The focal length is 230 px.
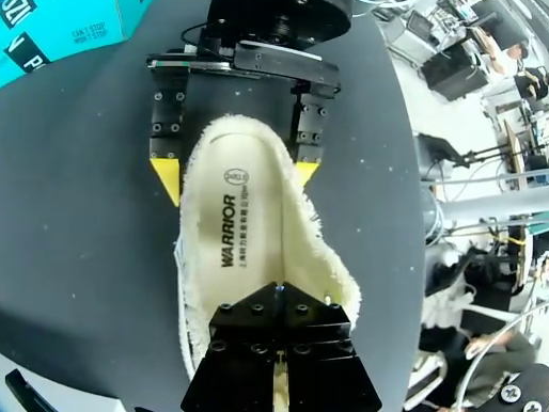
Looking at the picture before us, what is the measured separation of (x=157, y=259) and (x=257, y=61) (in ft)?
0.54

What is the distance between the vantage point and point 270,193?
0.16 meters

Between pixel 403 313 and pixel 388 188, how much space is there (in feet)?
0.55

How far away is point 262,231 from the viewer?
0.538ft

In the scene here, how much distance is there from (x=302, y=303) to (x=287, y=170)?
3.67 inches

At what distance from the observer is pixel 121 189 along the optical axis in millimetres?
155

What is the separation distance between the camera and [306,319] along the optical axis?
7.4cm

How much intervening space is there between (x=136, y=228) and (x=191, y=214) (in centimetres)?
6.6

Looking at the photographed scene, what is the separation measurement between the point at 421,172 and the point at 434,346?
0.92m

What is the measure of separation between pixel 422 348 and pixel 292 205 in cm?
133.0

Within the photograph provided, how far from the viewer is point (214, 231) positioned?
0.16m

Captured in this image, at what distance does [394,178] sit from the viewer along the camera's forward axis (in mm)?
251

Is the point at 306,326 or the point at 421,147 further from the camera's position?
the point at 421,147

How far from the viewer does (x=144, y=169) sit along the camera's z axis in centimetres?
16.3

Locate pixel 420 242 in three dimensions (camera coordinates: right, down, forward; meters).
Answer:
(0.198, 0.050, 0.258)

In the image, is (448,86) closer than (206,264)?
No

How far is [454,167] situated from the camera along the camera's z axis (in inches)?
36.10

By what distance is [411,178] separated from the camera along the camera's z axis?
0.865 ft

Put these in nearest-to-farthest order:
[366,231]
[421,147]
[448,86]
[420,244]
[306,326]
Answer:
[306,326], [366,231], [420,244], [421,147], [448,86]

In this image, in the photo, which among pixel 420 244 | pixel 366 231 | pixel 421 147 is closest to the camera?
pixel 366 231

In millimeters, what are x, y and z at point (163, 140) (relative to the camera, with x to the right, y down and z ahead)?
(-70, -41, 127)

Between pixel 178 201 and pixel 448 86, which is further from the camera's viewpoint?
pixel 448 86

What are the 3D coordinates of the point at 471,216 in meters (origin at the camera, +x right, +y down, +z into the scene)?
(0.821, 0.044, 0.676)
